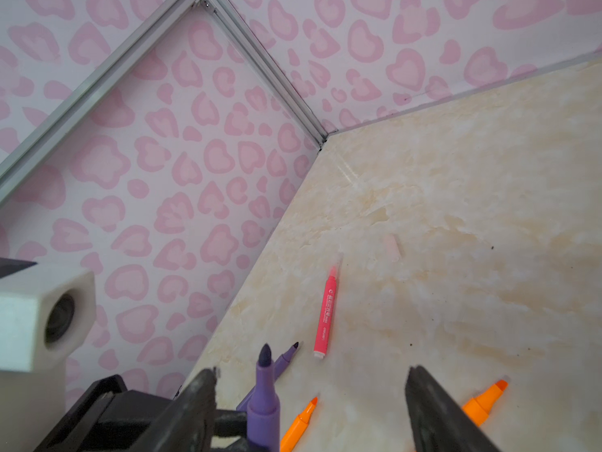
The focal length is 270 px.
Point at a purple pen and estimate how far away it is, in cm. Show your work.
Location: (264, 403)
Edges: (247, 407), (279, 407)
Apparent span = 279 − 247 = 32 px
True span ≈ 1.5 cm
Distance from the camera = focal length × true span ÷ apparent span = 270 × 1.5 ÷ 32 = 12.7 cm
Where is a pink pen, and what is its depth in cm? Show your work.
Location: (329, 296)
Edges: (318, 357), (337, 256)
Apparent span = √((337 − 318)² + (357 − 256)²) = 103 px
True span ≈ 14.2 cm
Distance from the camera = focal length × true span ÷ apparent span = 270 × 14.2 ÷ 103 = 37.2 cm
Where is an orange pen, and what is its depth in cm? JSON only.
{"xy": [299, 425], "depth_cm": 30.1}
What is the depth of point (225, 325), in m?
0.529
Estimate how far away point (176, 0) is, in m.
0.517
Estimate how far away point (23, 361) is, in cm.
9.2
